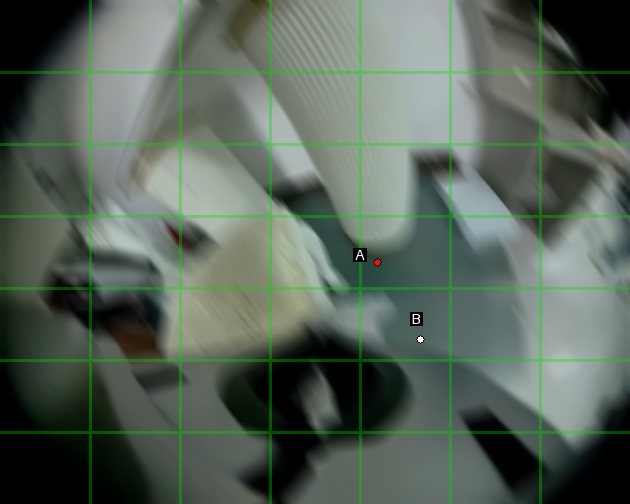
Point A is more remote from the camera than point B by 180 millimeters.
